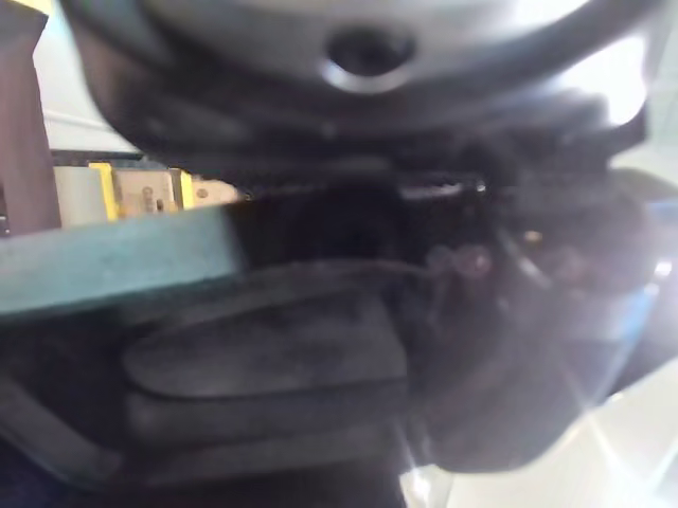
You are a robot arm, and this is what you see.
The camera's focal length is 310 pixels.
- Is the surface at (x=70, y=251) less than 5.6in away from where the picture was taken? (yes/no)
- Yes.
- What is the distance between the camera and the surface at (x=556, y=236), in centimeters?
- 6.1cm from the camera.
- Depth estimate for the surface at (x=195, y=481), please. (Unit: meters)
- It's 0.068m away.
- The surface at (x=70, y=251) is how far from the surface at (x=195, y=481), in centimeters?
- Straight line: 6.6cm.
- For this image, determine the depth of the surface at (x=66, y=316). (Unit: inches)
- 2.8in.
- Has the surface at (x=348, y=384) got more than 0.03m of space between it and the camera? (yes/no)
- Yes.
